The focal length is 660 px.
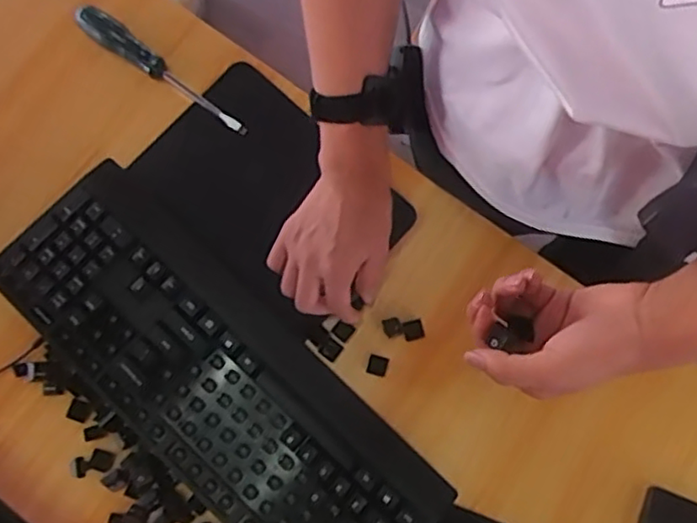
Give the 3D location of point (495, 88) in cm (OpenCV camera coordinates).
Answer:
(9.9, -11.6, 44.0)

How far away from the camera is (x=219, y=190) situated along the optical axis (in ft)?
2.015

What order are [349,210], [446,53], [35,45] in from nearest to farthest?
1. [446,53]
2. [349,210]
3. [35,45]

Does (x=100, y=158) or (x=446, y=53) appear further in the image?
(x=100, y=158)

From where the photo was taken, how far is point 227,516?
548mm

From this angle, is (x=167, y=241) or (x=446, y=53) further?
(x=167, y=241)

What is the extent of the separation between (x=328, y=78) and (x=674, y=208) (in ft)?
0.827

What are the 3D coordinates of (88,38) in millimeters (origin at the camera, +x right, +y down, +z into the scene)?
(-250, -215, 646)

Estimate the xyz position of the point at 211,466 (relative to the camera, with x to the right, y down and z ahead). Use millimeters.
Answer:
(-116, 175, 560)

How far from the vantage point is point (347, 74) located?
47.3 cm

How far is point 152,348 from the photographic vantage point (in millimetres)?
573

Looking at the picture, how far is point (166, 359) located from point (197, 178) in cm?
17.0

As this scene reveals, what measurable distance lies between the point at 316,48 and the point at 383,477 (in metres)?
0.345

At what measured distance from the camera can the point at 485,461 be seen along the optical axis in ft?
1.873

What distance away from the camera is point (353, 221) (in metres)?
0.527

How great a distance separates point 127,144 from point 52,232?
10.8 centimetres

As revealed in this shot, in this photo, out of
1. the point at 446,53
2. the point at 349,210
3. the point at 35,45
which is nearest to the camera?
the point at 446,53

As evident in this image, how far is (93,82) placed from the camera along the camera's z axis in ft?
2.133

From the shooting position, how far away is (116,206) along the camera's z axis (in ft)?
1.975

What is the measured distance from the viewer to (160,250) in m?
0.591

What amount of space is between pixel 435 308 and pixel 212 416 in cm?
21.8

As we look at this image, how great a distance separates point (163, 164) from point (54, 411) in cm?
24.2
